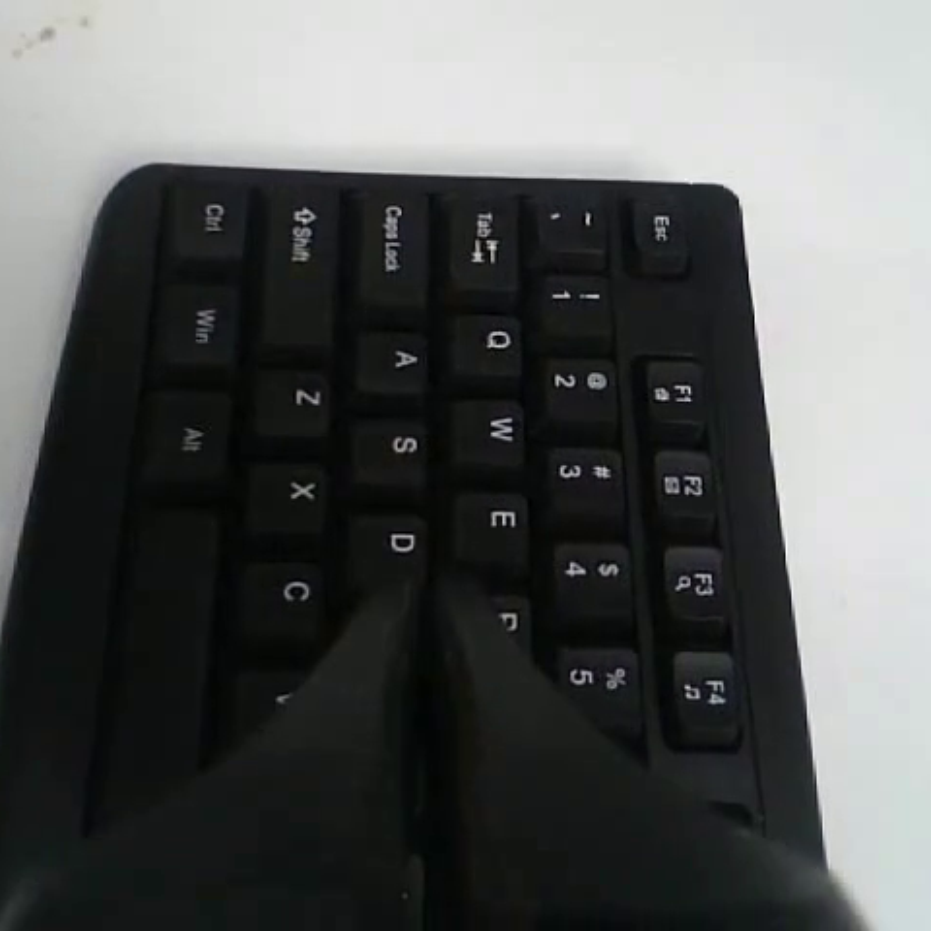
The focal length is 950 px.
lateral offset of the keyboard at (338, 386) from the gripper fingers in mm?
It comes to 15 mm to the left.
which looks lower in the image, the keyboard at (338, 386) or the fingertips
The fingertips are lower in the image.
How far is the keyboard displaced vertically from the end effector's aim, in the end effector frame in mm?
Target offset 15 mm up.
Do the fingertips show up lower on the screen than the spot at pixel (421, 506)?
Yes.
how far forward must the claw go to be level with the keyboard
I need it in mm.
The keyboard: 78 mm.
